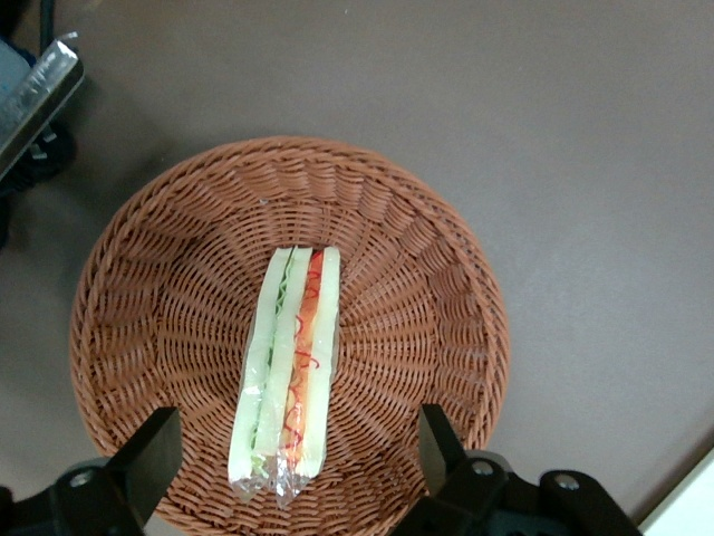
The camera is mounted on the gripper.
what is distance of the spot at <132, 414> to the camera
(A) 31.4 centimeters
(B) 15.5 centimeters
(A) 31.4 centimeters
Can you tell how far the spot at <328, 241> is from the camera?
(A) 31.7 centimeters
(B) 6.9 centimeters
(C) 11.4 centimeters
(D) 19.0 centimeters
(A) 31.7 centimeters
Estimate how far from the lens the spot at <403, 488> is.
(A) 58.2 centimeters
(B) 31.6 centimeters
(B) 31.6 centimeters
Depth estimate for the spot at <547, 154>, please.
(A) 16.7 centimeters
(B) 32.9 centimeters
(B) 32.9 centimeters
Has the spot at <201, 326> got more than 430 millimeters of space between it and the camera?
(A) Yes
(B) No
(B) No
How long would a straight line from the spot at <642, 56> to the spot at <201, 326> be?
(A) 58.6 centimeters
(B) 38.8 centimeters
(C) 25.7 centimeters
(B) 38.8 centimeters
